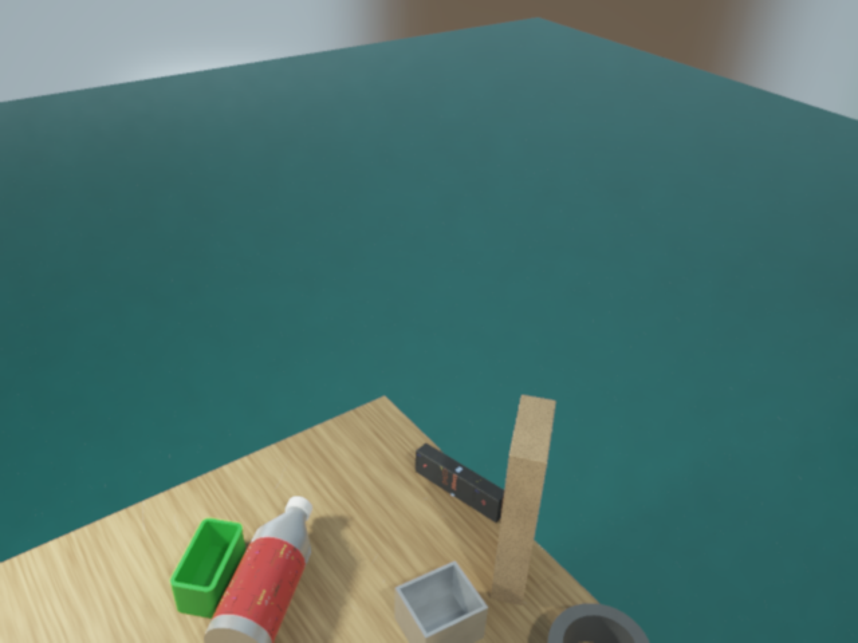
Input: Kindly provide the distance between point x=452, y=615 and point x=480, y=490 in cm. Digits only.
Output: 16.1
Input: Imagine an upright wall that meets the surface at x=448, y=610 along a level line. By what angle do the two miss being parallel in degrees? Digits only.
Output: 90
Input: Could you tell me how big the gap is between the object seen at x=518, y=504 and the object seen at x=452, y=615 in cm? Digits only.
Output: 3.3
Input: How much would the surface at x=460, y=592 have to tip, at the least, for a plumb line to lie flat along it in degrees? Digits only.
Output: 1
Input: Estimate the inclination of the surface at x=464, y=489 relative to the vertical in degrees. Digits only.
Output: 1
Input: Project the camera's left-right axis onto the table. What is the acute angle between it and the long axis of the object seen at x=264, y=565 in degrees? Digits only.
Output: 78
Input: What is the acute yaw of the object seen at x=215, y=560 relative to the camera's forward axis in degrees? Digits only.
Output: 9
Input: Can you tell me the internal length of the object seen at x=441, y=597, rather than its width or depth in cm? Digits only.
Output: 6.8
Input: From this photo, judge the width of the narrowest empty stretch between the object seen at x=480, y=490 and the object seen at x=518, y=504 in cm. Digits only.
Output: 1.9
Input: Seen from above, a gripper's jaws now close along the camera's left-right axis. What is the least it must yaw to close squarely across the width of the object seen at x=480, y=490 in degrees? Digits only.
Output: 52
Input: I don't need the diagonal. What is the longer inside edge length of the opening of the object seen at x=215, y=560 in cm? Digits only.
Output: 8.6
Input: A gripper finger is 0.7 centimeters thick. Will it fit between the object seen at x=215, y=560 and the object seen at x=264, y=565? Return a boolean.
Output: true
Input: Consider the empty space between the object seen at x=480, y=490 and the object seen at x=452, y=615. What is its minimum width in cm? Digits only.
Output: 11.6
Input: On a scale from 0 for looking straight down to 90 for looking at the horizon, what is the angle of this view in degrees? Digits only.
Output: 55
